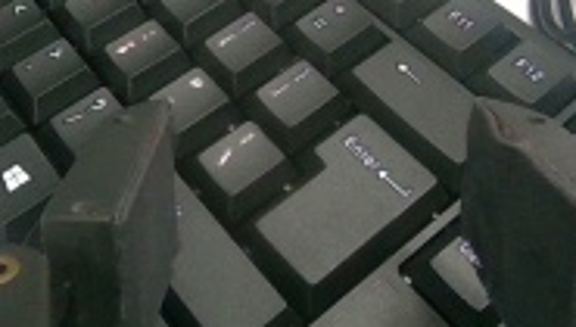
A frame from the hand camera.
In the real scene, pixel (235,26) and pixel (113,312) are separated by 9 cm, point to point.
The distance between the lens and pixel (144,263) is 8 cm.
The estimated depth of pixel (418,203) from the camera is 13 cm.
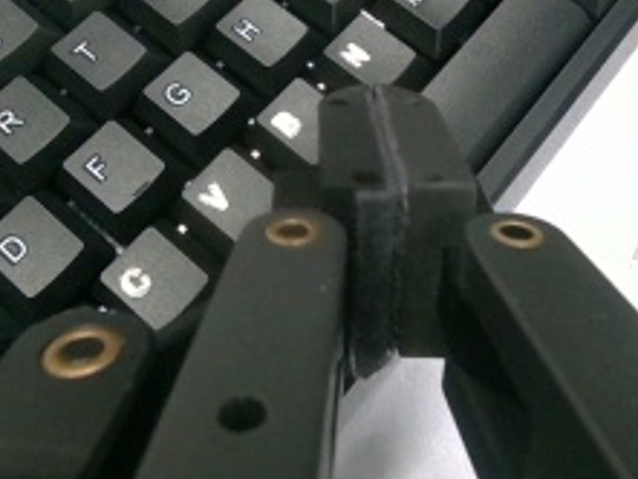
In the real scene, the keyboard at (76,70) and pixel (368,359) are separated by 7 cm, point to point.
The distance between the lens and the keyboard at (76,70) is 11 cm.
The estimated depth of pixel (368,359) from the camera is 9 cm.
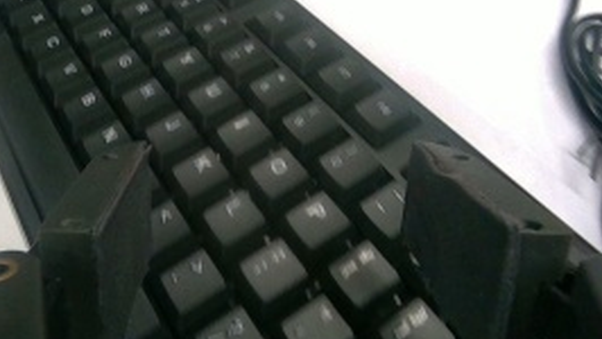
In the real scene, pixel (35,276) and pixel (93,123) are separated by 11 cm, point to point.
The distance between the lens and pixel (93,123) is 16 cm.
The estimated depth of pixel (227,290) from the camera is 13 cm.
